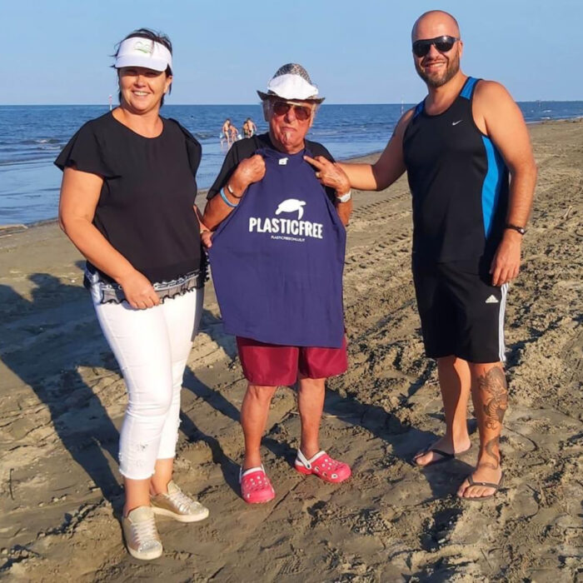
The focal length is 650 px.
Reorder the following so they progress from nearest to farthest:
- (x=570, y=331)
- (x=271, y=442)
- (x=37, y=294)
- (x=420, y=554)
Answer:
(x=420, y=554) → (x=271, y=442) → (x=570, y=331) → (x=37, y=294)

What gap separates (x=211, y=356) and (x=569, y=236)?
5.53 m

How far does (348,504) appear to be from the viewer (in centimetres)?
335

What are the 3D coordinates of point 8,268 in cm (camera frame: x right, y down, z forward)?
(-343, -28, 790)

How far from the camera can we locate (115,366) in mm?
5156

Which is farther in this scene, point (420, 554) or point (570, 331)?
point (570, 331)

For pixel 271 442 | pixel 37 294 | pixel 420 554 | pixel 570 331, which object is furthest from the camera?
pixel 37 294

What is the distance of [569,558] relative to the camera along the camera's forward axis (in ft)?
9.23

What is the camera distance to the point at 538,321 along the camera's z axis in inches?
220

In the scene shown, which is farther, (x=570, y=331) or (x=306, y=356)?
(x=570, y=331)

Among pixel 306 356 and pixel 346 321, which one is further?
pixel 346 321

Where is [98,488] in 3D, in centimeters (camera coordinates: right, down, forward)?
(-105, 107, 354)

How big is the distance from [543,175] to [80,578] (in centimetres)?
1420

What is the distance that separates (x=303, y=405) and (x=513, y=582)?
1.31 m

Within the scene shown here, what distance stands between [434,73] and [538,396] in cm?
231

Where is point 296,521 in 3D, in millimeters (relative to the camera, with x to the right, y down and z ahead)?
(23, 1136, 3215)

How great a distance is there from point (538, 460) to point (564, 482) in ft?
0.77

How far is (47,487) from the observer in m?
3.56

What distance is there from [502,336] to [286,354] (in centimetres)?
111

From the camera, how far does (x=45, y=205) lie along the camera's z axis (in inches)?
536

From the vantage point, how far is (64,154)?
264cm

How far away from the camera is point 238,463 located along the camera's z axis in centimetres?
380

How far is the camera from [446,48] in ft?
10.3
